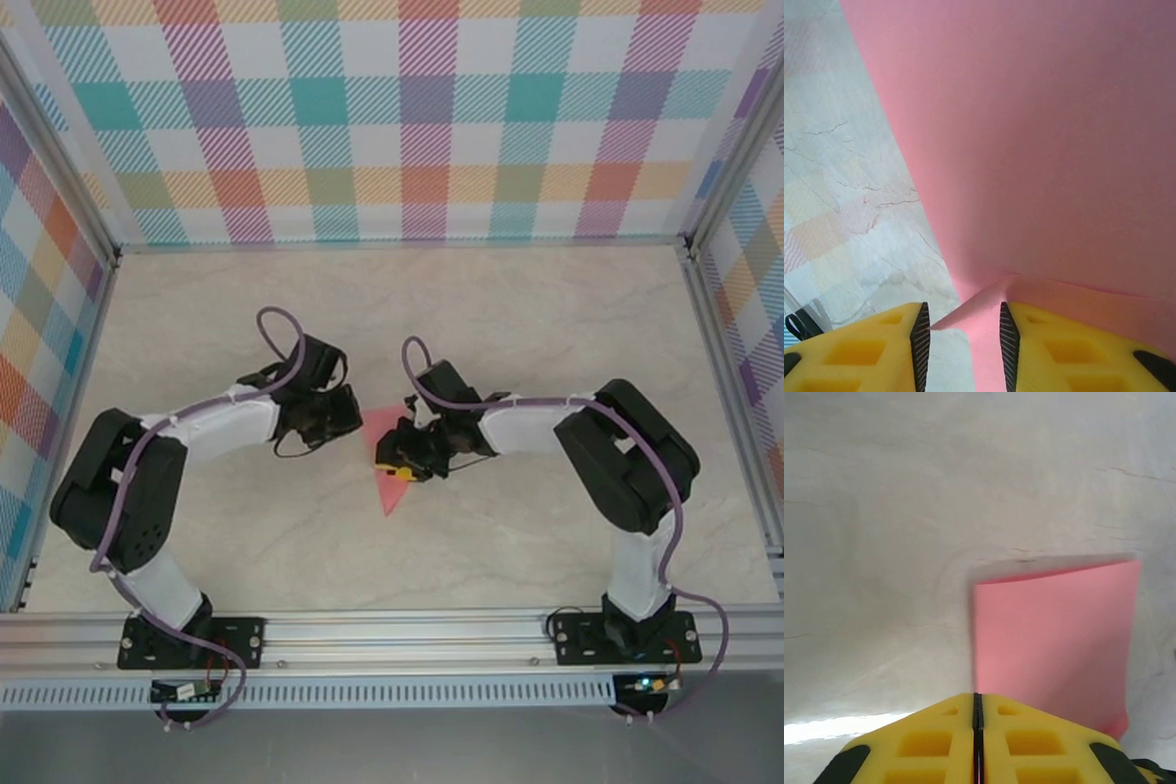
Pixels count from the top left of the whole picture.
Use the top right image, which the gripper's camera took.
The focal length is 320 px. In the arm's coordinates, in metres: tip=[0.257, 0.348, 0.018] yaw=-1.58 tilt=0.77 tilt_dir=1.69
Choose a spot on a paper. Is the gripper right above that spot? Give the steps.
Paper: at (1070, 147)
Going straight down, the gripper lands at: (979, 305)
Error right in the picture ~ 0.018 m
Error up in the picture ~ 0.055 m
Picture right, in the arm's axes = (cos(yaw), sin(yaw)) = (cos(-1.58), sin(-1.58)) = (-0.009, -1.000)
Picture up, in the arm's axes = (-sin(yaw), cos(yaw)) = (1.000, -0.009)
Move = error right * picture right + error up * picture up = 0.018 * (-0.009, -1.000) + 0.055 * (1.000, -0.009) = (0.055, -0.018) m
Goal = tip + move = (0.257, 0.348) + (0.055, -0.018) = (0.312, 0.330) m
Distance to move = sqrt(0.055**2 + (-0.018)**2) = 0.058 m
Lined up (within 0.02 m)? 0.058 >= 0.02, so no
